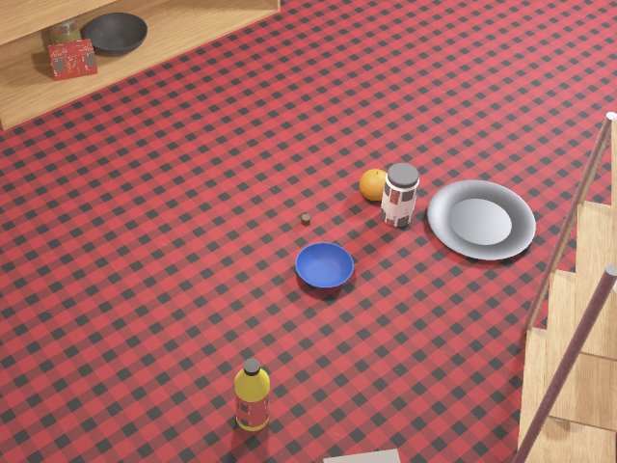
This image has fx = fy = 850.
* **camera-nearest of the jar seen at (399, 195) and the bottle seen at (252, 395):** The bottle.
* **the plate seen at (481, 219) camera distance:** 2.0 metres.
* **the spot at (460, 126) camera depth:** 2.3 metres.
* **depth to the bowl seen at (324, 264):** 1.9 metres.
